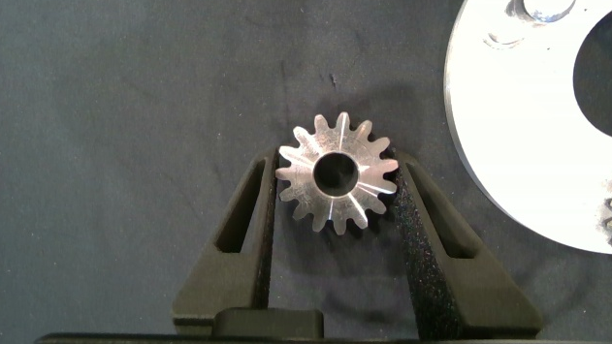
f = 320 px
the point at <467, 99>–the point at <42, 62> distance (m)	0.17
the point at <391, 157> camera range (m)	0.13
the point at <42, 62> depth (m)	0.13
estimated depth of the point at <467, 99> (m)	0.12
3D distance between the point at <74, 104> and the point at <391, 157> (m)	0.14
